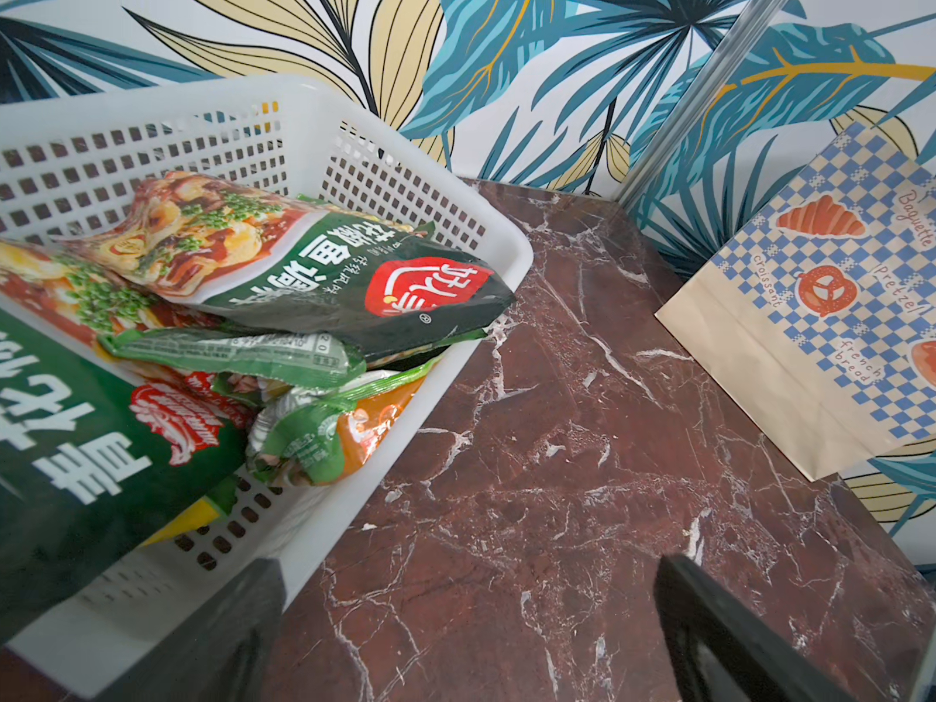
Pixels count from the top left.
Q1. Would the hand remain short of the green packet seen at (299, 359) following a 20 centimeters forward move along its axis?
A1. No

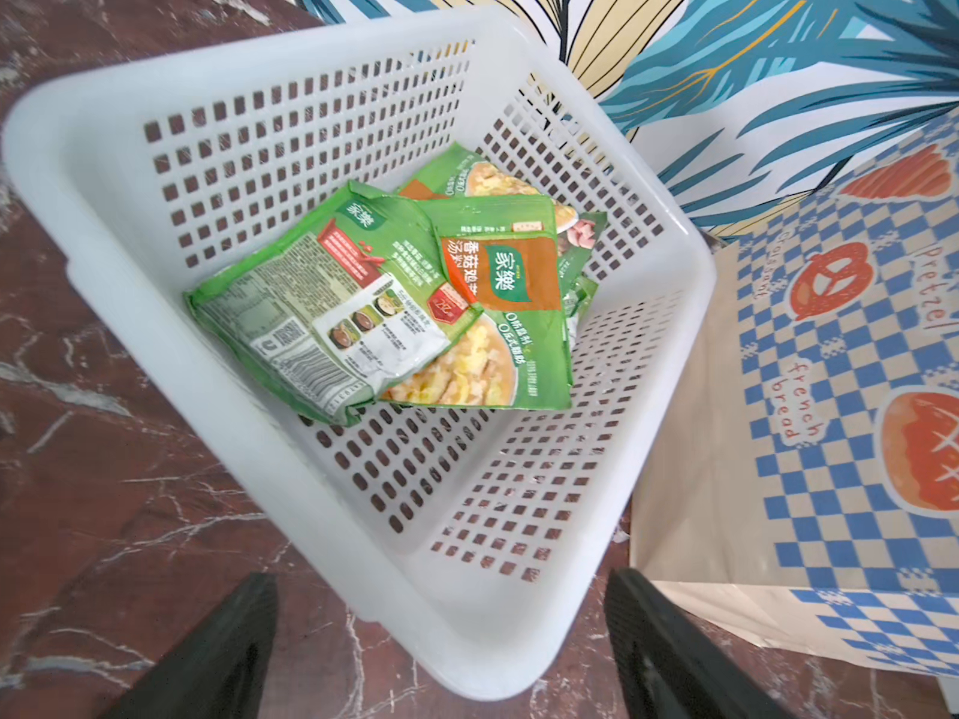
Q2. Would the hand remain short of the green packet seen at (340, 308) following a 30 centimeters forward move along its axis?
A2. No

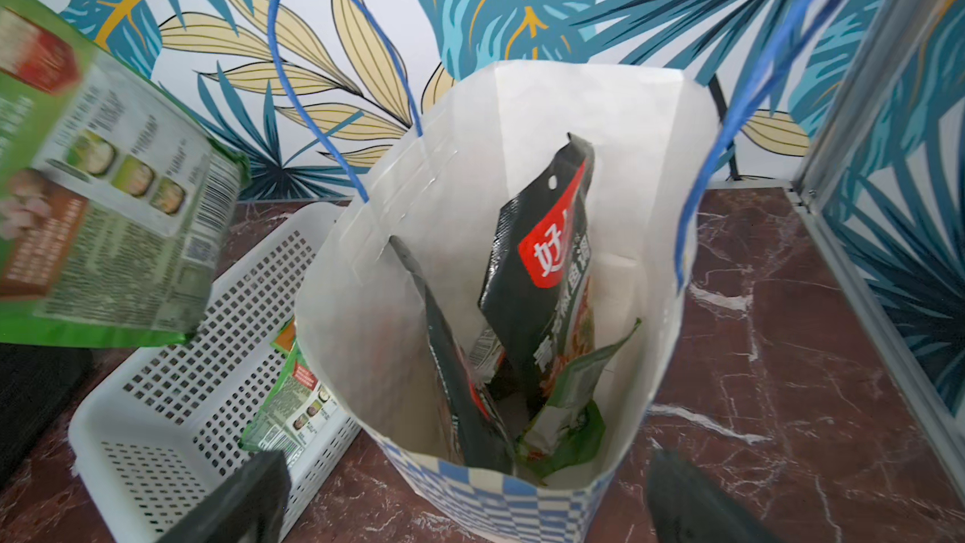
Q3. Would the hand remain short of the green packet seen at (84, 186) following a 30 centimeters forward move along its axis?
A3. No

